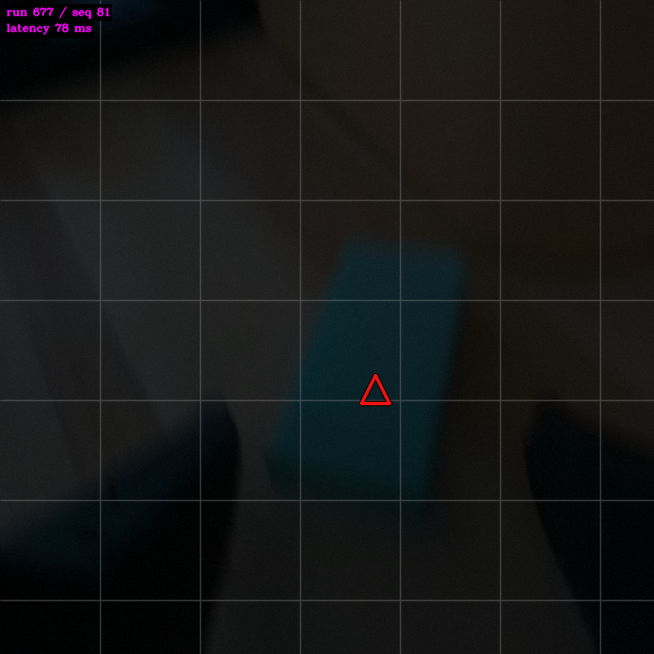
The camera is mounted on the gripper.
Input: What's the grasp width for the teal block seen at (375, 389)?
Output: roughly 2.8 centimetres
